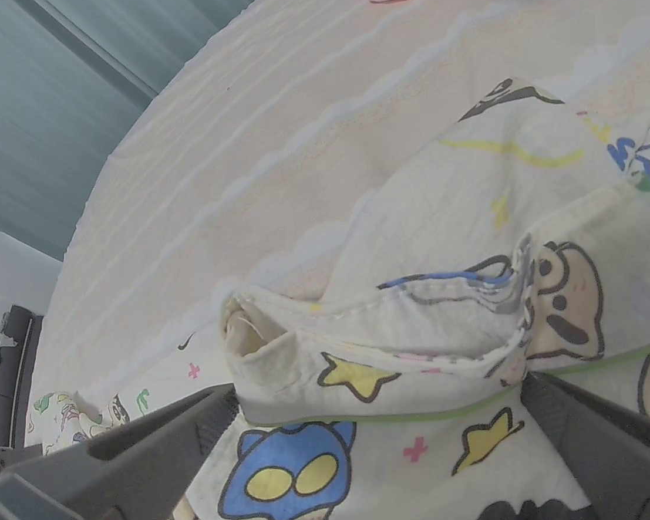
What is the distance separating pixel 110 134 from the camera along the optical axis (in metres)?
1.335

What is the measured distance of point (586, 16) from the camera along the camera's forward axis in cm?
8.2

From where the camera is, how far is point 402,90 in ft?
0.446

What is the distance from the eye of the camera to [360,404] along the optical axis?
0.078m

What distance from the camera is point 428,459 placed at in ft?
0.242

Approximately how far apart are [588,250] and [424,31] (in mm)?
160

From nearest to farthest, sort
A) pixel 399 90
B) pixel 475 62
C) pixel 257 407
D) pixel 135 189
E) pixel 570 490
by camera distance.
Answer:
1. pixel 570 490
2. pixel 257 407
3. pixel 475 62
4. pixel 399 90
5. pixel 135 189

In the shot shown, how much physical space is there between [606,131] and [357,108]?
11.9 centimetres

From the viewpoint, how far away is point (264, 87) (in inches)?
10.10

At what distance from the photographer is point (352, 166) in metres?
0.135

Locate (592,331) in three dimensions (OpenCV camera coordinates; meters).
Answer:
(0.067, 0.020, 0.059)

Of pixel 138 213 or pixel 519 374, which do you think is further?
pixel 138 213

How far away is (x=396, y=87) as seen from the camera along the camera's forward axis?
0.140 metres

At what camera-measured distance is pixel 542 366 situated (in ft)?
0.215

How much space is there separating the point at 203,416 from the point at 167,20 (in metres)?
1.518

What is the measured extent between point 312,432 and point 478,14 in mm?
215

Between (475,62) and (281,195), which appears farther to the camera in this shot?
(281,195)

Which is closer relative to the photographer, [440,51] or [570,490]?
[570,490]

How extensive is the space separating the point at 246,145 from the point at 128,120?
154.8 cm

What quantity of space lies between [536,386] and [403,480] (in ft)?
0.151

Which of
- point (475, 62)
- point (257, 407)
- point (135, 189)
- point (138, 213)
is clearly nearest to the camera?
point (257, 407)

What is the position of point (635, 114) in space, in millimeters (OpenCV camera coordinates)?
(103, -48, 62)

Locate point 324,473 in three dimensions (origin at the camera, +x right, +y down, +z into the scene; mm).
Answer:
(-2, 67, 85)
